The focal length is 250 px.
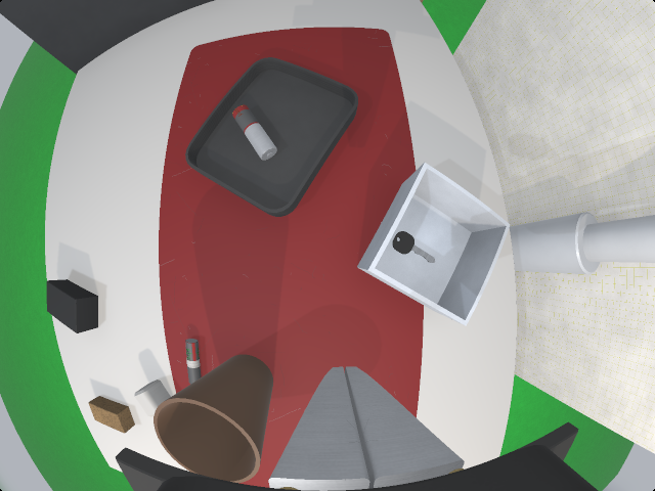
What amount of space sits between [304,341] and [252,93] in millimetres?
271

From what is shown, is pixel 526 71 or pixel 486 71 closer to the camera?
pixel 526 71

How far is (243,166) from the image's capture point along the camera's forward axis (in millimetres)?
237

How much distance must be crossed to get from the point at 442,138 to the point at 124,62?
51.0cm

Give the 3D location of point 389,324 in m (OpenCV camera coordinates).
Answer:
(0.060, 0.077, 0.234)

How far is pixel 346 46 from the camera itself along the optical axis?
250 mm

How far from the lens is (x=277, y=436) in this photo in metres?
0.226

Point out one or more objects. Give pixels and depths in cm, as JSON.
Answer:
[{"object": "tray", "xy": [290, 123], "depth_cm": 24.0}, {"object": "cup", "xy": [212, 434], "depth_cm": 15.9}, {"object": "plug", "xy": [151, 396], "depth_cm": 19.6}, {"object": "key", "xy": [409, 246], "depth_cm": 23.2}, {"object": "box", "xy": [73, 305], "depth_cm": 18.9}, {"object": "battery", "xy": [192, 359], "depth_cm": 21.7}]

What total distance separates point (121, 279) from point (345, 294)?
0.265m

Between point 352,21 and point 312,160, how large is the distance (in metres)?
0.231

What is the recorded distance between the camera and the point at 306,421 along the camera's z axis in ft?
0.208

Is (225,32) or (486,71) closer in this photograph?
(225,32)

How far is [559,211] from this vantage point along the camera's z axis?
0.308 m

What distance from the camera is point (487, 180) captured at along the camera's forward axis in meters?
0.243

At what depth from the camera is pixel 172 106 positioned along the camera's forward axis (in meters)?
0.245

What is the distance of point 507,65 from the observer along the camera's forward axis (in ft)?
1.066

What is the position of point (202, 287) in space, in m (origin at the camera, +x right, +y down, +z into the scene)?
(-0.127, 0.043, 0.234)

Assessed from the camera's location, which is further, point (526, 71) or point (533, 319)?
point (533, 319)
